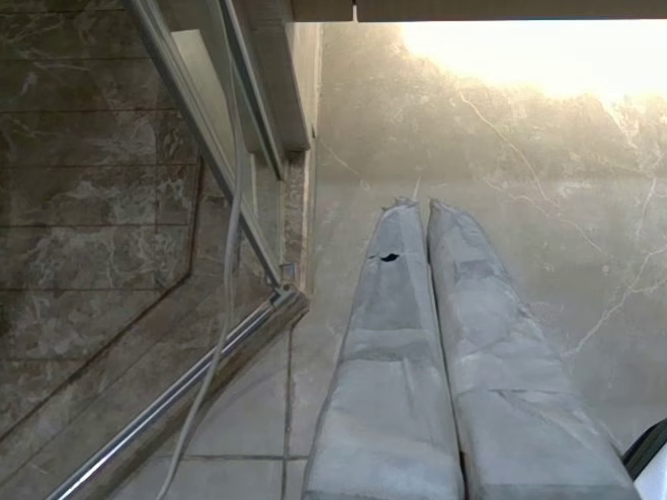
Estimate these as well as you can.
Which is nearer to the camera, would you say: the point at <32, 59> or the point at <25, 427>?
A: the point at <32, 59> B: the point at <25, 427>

B

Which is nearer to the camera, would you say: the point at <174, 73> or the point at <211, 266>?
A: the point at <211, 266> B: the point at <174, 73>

B

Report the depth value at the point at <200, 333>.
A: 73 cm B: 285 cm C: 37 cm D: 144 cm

A

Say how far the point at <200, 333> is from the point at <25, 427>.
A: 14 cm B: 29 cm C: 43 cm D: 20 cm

D

